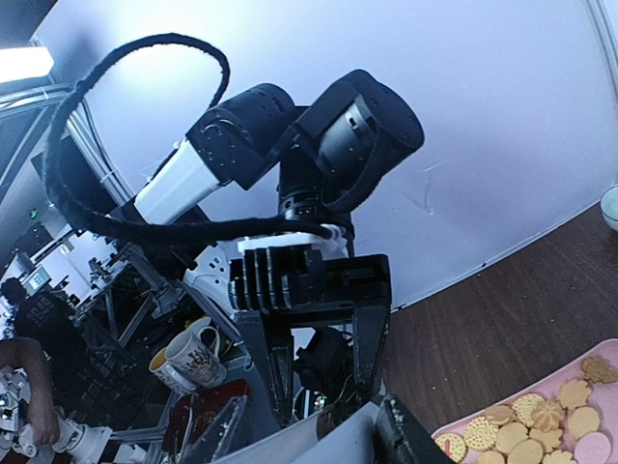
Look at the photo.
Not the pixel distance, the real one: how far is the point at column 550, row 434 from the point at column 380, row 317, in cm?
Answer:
~30.9 cm
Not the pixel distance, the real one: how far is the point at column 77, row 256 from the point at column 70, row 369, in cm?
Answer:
~144.3 cm
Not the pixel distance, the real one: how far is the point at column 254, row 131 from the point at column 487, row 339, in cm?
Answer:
~45.0 cm
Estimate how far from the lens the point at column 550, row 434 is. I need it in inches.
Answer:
~10.1 in
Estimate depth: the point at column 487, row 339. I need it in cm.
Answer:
~44.3 cm
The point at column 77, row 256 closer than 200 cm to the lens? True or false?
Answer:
False
